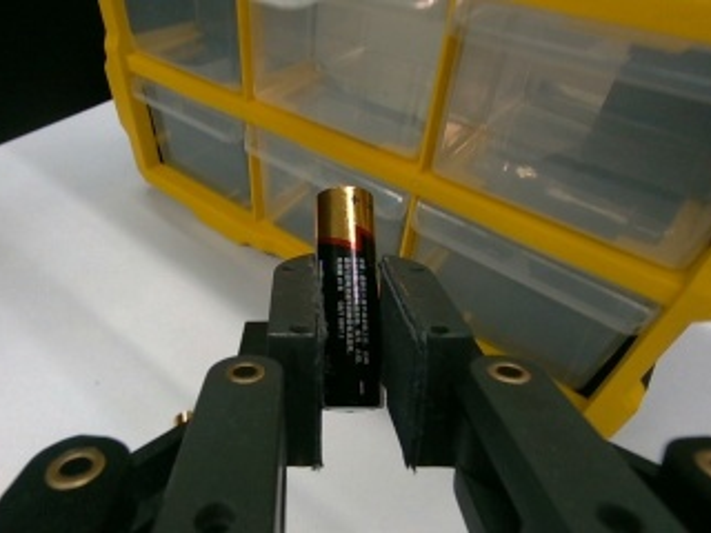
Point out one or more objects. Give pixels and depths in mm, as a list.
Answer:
- organizer [549,167]: 212 mm
- clamped battery [349,300]: 87 mm

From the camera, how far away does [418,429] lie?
7.3 centimetres

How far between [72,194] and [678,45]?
42.8 centimetres

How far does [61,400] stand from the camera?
0.874ft

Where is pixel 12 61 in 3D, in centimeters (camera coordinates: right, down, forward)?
(-86.9, -52.3, 113.4)

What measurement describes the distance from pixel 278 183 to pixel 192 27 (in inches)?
4.36

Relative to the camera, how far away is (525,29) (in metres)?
0.182

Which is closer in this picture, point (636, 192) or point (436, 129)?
point (636, 192)

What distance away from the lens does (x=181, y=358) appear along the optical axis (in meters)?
0.295

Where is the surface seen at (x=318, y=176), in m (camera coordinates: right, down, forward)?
(-0.022, -0.052, 0.280)

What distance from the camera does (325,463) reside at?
25.9cm

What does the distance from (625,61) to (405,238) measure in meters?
0.134

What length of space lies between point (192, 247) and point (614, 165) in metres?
0.286

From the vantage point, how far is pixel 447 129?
0.748 ft

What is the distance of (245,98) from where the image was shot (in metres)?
0.289

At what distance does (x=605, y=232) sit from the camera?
8.36 inches

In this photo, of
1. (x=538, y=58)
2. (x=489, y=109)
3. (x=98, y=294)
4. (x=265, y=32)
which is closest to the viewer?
(x=538, y=58)

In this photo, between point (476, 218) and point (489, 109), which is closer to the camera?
point (489, 109)
